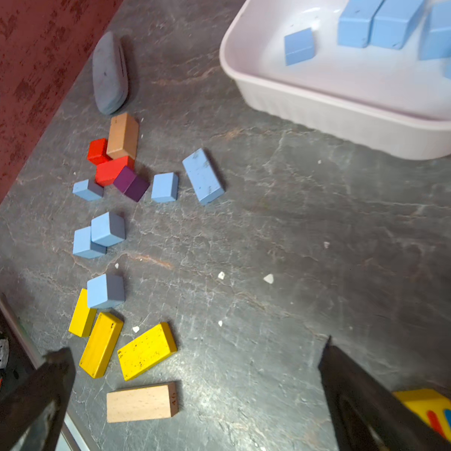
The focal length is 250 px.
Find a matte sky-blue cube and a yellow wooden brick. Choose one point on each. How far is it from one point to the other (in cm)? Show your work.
Matte sky-blue cube: pixel (164, 193), depth ≈ 31.1 cm
Yellow wooden brick: pixel (152, 348), depth ≈ 25.7 cm
Gap in the image plane ≈ 15.3 cm
Depth gap = 31.1 − 25.7 = 5.4 cm
Distance = √(gap in the image plane² + depth gap²) = √(15.3² + 5.4²) = 16.2 cm
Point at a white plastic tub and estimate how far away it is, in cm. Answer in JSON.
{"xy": [372, 96], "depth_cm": 25.0}
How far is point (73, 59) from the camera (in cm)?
57.7
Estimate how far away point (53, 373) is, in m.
0.083
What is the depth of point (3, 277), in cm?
42.2
